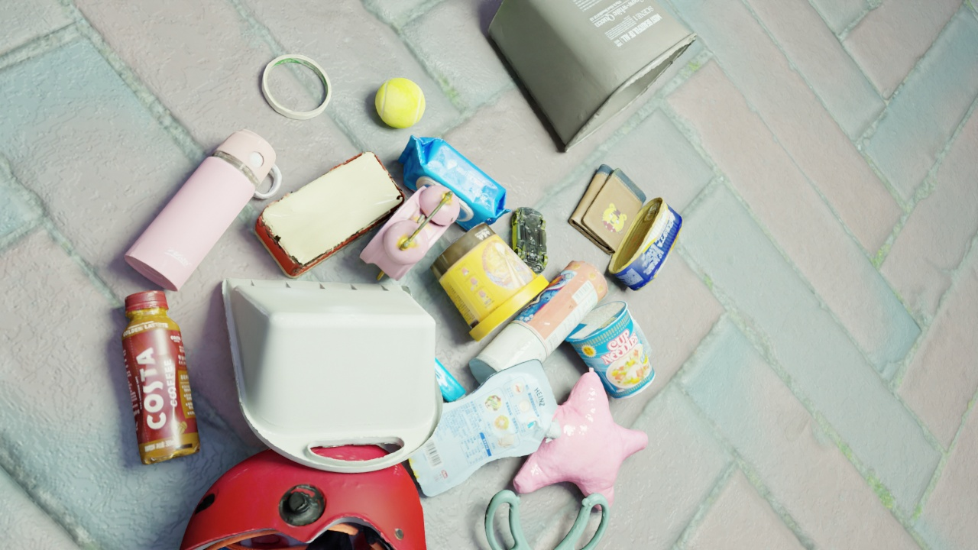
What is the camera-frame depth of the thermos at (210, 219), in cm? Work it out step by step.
Opposite edges: (141, 274), (270, 144)
Physical size parallel to the image plane ≈ 20.9 cm
Size in the image = √((270 - 141)² + (274 - 144)²) = 183 px
Focal length ≈ 700 px
Depth = focal length · physical size / size in the image = 700 · 20.9 / 183 = 79.9 cm
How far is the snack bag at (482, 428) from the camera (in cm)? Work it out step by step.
Opposite edges: (407, 460), (553, 395)
Physical size parallel to the image plane ≈ 19.1 cm
Size in the image = √((553 - 407)² + (460 - 395)²) = 160 px
Depth = focal length · physical size / size in the image = 700 · 19.1 / 160 = 83.6 cm
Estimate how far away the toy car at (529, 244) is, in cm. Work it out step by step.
Opposite edges: (530, 207), (534, 272)
Physical size parallel to the image plane ≈ 9.1 cm
Size in the image = √((534 - 530)² + (272 - 207)²) = 65 px
Depth = focal length · physical size / size in the image = 700 · 9.1 / 65 = 98.0 cm
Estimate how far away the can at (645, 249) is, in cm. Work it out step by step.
Opposite edges: (670, 206), (622, 283)
Physical size parallel to the image plane ≈ 13.5 cm
Size in the image = √((670 - 622)² + (283 - 206)²) = 91 px
Depth = focal length · physical size / size in the image = 700 · 13.5 / 91 = 103.8 cm
